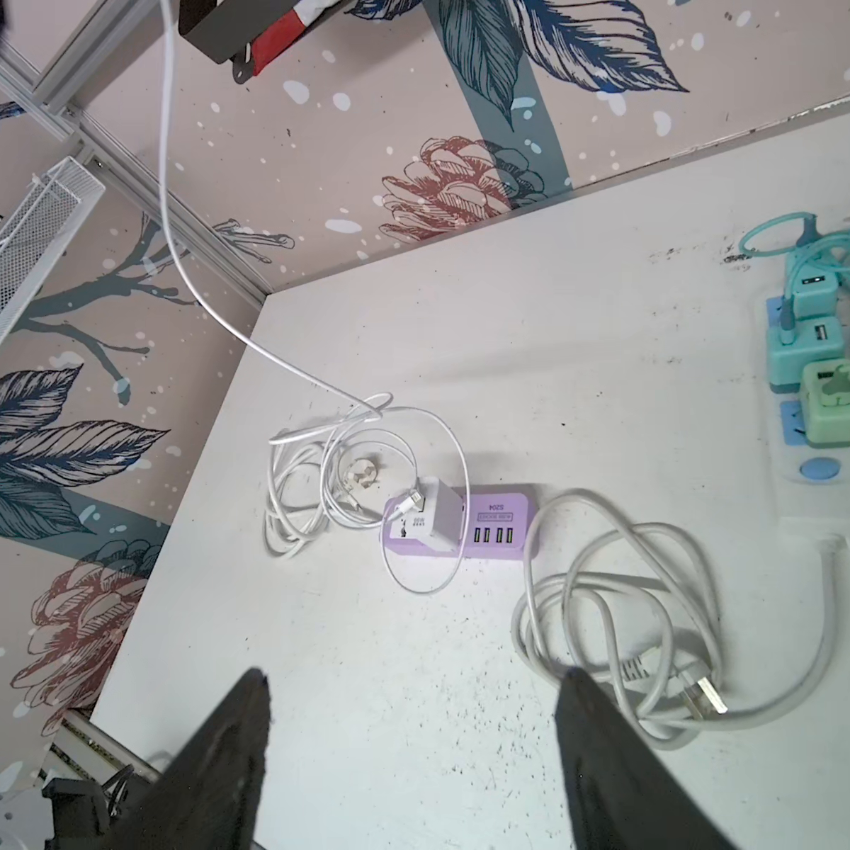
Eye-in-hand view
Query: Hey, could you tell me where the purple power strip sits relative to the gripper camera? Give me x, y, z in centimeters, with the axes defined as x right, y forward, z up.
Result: (8.0, 42.9, -7.7)
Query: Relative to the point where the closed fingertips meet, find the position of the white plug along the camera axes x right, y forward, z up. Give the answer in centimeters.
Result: (1.7, 31.3, -3.0)
